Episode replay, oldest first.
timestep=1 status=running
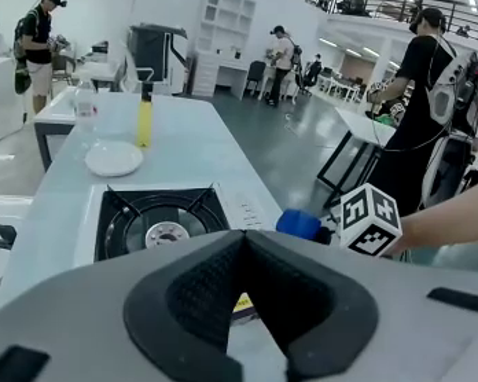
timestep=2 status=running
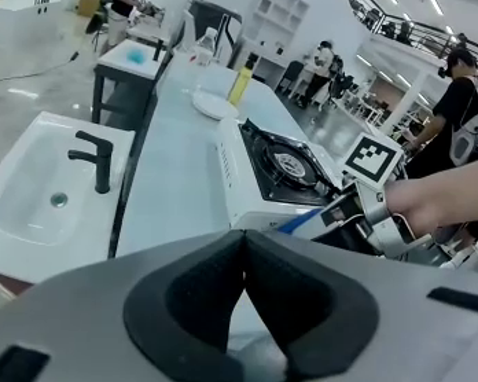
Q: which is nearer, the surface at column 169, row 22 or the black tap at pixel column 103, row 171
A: the black tap at pixel column 103, row 171
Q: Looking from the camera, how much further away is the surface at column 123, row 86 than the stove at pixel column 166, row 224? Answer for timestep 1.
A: about 136 centimeters
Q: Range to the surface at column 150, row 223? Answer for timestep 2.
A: about 31 centimeters
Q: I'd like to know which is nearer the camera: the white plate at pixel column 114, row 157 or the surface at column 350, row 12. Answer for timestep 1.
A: the white plate at pixel column 114, row 157
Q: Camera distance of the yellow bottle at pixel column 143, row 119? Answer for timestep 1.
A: about 53 centimeters
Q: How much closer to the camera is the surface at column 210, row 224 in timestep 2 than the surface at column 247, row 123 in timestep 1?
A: 256 centimeters
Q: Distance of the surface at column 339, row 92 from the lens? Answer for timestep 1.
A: about 507 centimeters
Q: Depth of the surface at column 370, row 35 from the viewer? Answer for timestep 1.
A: about 359 centimeters
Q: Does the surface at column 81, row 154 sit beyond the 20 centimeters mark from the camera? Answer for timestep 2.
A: yep
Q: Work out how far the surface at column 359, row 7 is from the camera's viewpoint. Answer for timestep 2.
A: about 387 centimeters
